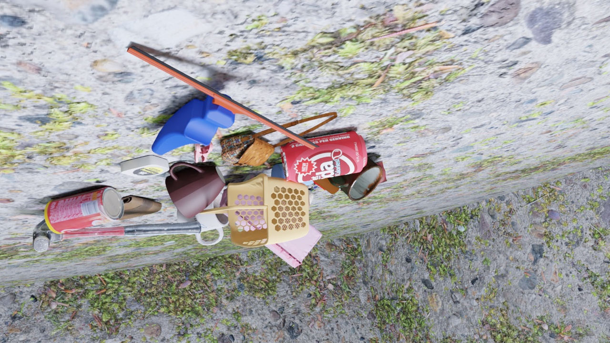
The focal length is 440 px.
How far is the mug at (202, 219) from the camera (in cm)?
105.6
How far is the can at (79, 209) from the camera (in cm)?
82.4
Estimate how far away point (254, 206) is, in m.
0.763
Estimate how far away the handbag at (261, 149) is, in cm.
69.8
